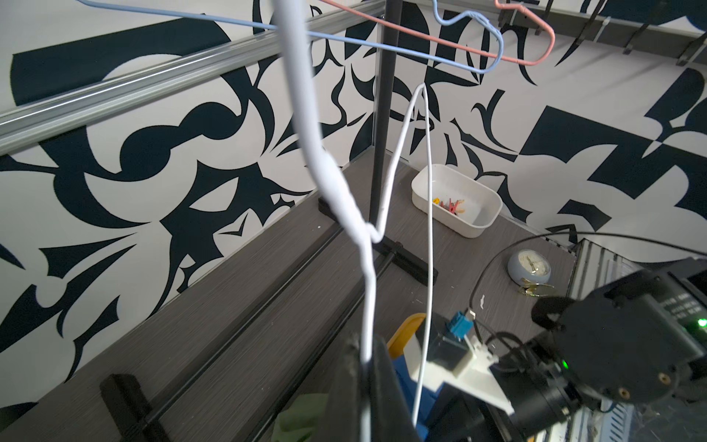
| range to the spot at pixel <300, 205> | 74.8 cm |
| 3D dist the spot at pixel <296, 261> to the spot at pixel <370, 274> | 57.9 cm |
| the spot at pixel <296, 261> vs the spot at pixel <370, 274> nearer camera | the spot at pixel <370, 274> |
| front-most of the spot at pixel <119, 310>, the spot at pixel <633, 243> | the spot at pixel <119, 310> |
| the spot at pixel <461, 334> to the spot at pixel <646, 221> dist | 73.4 cm |
| depth to the spot at pixel <646, 221> | 59.9 cm |
| the spot at pixel <461, 334> camera distance | 20.0 cm |
| true distance the spot at pixel <300, 205> to the spot at pixel <119, 310> | 44.5 cm |
